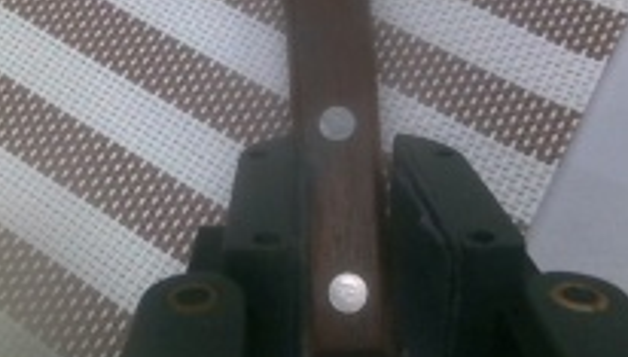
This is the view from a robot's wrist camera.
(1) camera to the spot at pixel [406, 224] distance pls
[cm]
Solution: Approximately 8.2 centimeters.
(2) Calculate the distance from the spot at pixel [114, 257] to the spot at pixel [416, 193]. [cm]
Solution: Approximately 5.6 centimeters.
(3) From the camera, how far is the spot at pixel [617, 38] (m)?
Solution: Approximately 0.121 meters.
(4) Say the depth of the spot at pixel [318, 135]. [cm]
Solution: Approximately 9.0 centimeters.
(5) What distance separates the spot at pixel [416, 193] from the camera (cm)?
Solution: Approximately 8.1 centimeters.
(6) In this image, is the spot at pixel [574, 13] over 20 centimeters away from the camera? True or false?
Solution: False.
